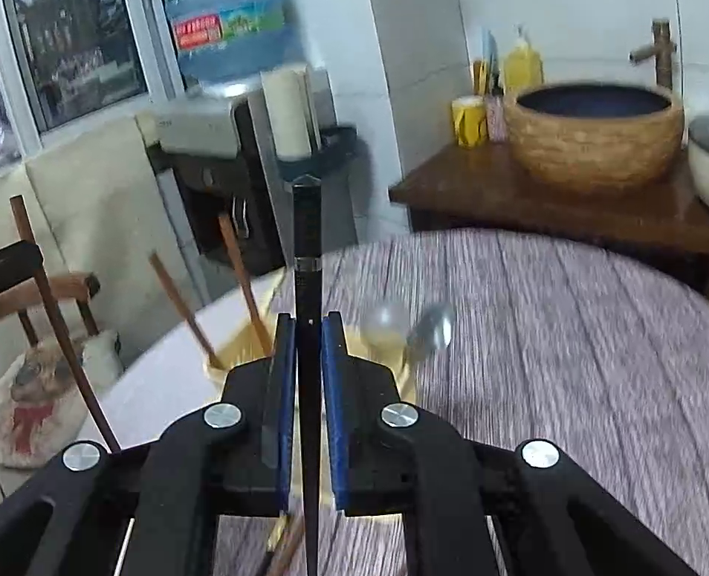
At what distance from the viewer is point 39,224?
826 millimetres

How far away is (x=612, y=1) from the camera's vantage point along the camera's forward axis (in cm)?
78.0

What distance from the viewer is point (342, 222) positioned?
1.11 metres

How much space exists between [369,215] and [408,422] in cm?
104.2

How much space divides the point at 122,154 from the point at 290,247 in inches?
18.17

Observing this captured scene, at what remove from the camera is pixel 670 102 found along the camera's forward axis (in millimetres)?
678

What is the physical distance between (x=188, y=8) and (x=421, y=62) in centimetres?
52.8

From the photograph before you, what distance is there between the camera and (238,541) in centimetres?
34.6

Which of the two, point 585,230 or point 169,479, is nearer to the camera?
point 169,479

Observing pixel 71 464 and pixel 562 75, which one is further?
pixel 562 75

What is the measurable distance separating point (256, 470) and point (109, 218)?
41.90 inches

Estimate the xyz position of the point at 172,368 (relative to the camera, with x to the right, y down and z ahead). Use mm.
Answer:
(-228, 109, 548)

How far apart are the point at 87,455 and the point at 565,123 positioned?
0.77 m

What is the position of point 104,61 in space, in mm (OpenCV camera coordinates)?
(-609, -538, 892)

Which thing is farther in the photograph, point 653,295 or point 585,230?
point 585,230

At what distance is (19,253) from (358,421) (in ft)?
0.58

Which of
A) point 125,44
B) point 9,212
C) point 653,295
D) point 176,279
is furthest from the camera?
point 176,279

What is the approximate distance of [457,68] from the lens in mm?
1059

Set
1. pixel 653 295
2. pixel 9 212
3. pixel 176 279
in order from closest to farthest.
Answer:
pixel 653 295
pixel 9 212
pixel 176 279

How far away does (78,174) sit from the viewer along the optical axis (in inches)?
34.31

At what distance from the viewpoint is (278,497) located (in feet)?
0.23

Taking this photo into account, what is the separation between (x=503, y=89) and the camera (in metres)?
1.01

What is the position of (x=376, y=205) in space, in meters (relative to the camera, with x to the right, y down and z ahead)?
(0.053, -0.195, 1.073)
